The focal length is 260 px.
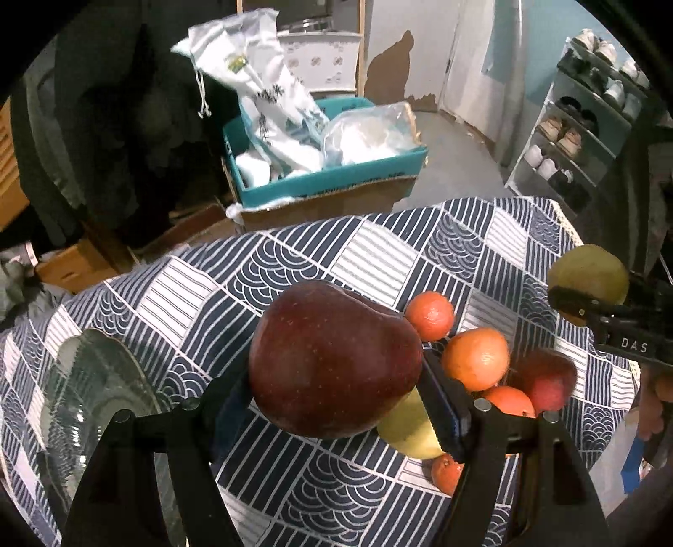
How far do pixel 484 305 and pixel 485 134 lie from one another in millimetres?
1604

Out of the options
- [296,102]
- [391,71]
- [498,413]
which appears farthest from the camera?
[391,71]

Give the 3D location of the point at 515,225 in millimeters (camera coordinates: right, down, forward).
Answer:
(267, -86, 306)

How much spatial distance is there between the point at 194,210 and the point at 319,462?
0.651 meters

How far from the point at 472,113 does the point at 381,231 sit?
165.2 centimetres

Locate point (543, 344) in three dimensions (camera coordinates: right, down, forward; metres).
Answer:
(0.255, 0.075, 0.233)

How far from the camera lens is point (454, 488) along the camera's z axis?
0.434 ft

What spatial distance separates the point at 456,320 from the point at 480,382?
0.087 meters

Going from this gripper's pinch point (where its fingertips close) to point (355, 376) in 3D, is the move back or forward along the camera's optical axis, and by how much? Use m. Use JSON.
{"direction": "back", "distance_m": 0.051}

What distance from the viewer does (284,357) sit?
81 mm

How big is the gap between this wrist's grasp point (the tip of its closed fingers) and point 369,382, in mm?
52

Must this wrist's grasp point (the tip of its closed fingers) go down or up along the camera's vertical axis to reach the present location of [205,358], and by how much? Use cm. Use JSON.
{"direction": "down", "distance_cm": 2.8}

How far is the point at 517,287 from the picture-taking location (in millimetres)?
273

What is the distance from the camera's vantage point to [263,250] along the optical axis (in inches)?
9.83

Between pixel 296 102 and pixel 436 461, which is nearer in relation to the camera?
pixel 436 461

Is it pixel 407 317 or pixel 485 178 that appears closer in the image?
pixel 407 317

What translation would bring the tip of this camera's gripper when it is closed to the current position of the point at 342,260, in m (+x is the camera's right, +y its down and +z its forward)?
(0.008, -0.058, 0.125)

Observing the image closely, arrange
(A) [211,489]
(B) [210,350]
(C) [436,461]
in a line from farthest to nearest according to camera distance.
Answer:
(B) [210,350] → (C) [436,461] → (A) [211,489]

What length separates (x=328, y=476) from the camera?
0.524 feet

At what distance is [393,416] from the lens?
0.509 ft

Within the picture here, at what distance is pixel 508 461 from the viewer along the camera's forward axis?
0.533 feet

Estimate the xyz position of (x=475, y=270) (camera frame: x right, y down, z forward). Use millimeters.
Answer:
(170, -16, 278)

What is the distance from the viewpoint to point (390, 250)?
0.267m

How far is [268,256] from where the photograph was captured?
0.249 metres

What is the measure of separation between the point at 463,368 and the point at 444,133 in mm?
1539

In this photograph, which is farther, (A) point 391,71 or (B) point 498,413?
(A) point 391,71
